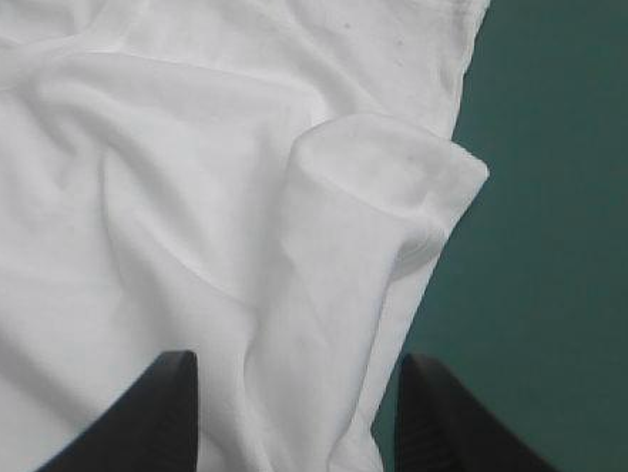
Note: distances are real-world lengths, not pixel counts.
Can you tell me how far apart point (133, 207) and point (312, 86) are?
0.111 m

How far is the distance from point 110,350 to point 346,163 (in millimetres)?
135

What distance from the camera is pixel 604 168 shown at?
0.351 m

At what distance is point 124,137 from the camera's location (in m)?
0.346

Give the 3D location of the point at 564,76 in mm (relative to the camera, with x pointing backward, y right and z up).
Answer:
(-368, 129, 82)

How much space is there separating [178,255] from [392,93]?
13.7 cm

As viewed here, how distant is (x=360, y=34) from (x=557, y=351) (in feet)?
0.613

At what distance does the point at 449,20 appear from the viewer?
0.377m

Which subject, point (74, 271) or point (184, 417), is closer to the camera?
point (184, 417)

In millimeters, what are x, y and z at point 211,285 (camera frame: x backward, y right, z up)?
(-319, -47, -23)

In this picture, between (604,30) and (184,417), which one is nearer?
(184,417)

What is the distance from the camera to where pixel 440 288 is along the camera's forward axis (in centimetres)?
33.3

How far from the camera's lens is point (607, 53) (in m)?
0.372

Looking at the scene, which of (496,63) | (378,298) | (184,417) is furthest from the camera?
(496,63)

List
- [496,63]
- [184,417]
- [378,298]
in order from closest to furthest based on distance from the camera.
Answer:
[184,417] → [378,298] → [496,63]

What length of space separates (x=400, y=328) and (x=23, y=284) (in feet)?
0.579

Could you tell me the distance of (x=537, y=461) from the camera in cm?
8.9

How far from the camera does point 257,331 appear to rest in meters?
0.297

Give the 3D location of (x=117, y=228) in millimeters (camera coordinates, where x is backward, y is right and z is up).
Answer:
(-333, -94, 3)

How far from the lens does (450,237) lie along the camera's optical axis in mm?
341

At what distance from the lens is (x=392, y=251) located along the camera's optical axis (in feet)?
0.964

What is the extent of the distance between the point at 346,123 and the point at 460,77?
0.081m

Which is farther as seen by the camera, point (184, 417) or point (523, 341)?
point (523, 341)
